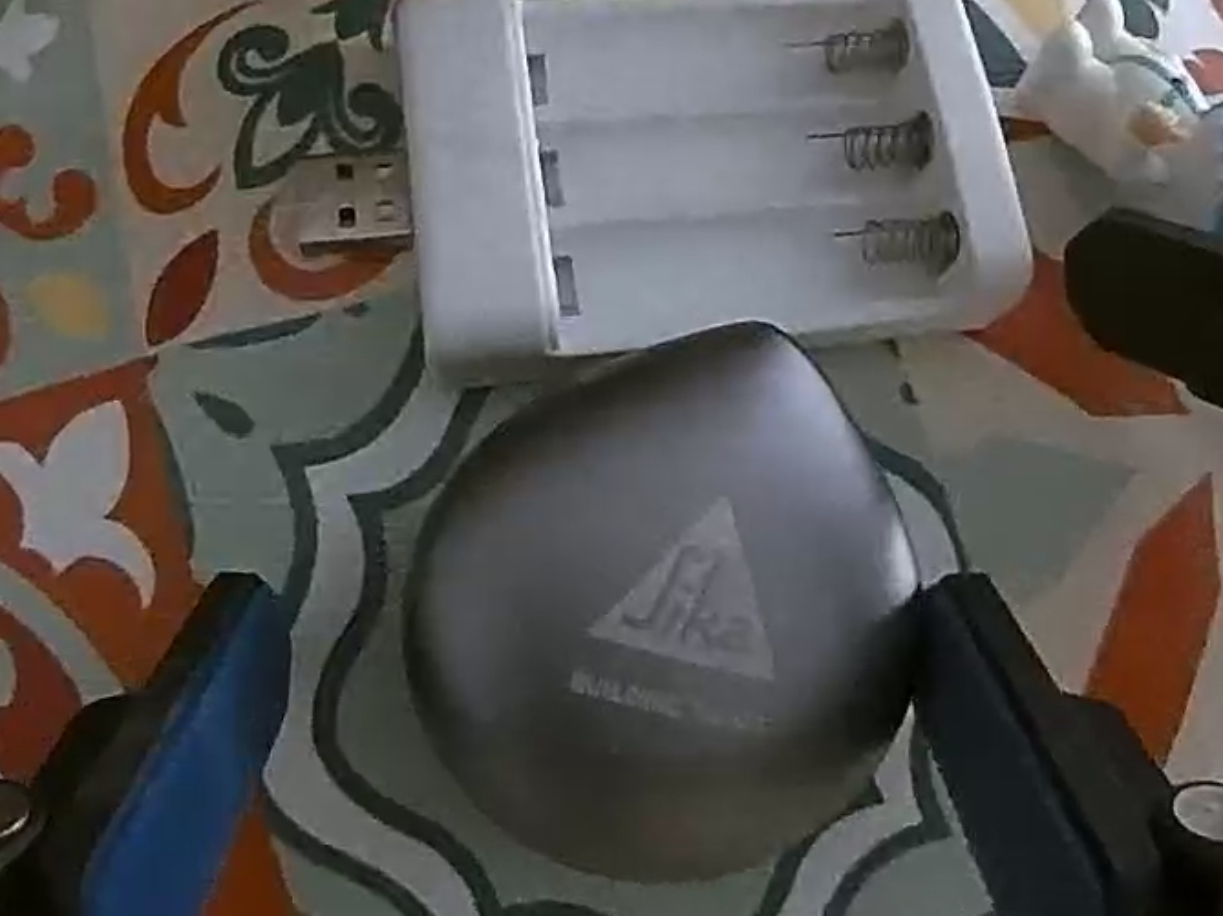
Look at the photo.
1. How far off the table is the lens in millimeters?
134
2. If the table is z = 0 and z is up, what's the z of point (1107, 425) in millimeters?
0
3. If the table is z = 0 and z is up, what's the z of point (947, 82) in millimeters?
17
